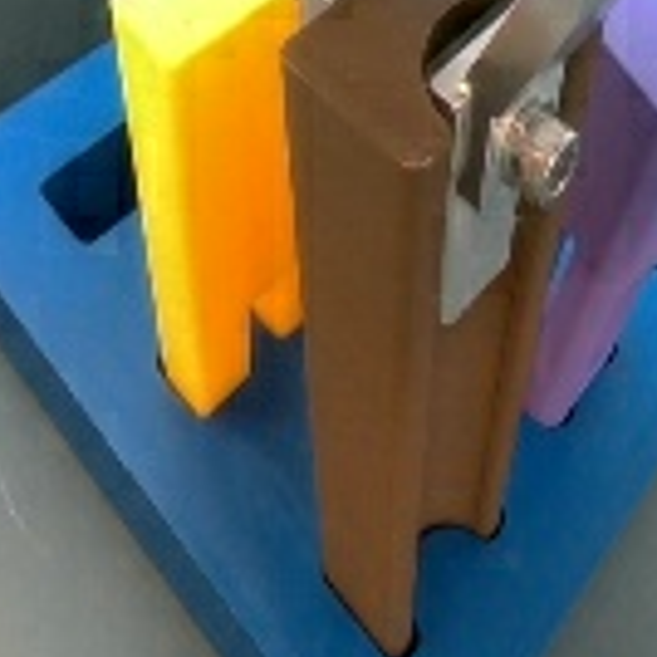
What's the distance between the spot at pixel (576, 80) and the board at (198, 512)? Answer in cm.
13.9 cm
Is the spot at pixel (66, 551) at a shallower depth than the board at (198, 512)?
no
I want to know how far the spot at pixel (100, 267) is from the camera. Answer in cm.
25.7 cm
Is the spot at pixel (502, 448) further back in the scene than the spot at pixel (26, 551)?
no
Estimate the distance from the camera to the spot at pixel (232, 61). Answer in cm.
16.5 cm
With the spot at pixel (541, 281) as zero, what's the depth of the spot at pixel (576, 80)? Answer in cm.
-2.8 cm
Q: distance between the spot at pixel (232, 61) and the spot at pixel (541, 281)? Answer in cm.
7.4 cm
